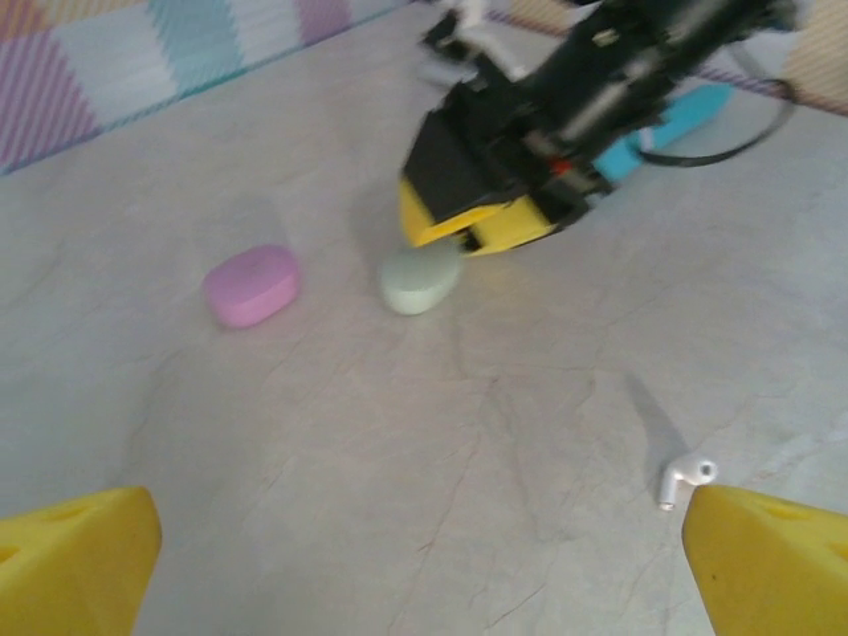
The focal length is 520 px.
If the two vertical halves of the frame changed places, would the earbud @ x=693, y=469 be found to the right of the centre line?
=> No.
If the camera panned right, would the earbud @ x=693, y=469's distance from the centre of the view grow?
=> No.
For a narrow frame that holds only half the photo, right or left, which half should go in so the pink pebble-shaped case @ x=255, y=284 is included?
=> Left.
